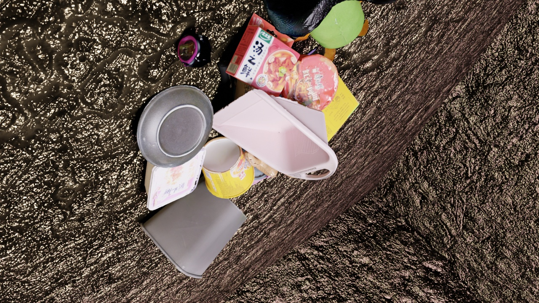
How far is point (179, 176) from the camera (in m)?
0.871
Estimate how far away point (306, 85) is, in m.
0.846
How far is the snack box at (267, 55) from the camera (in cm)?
76.0
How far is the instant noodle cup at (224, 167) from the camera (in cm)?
98.9
